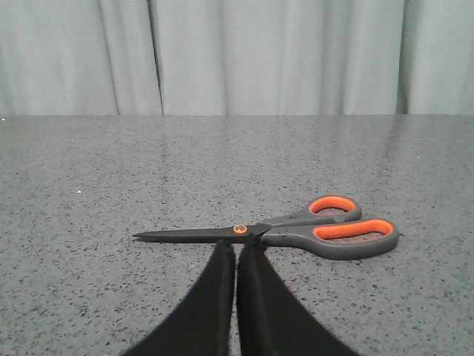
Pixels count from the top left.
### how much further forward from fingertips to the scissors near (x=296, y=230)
5.7 inches.

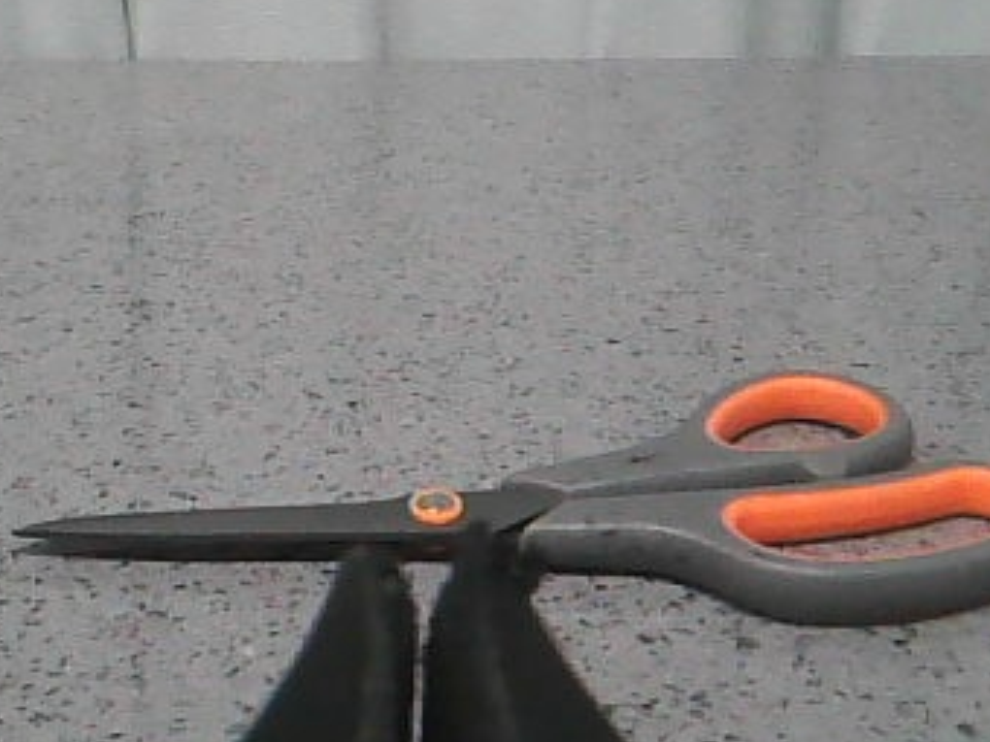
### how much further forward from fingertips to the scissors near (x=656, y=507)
5.8 inches.

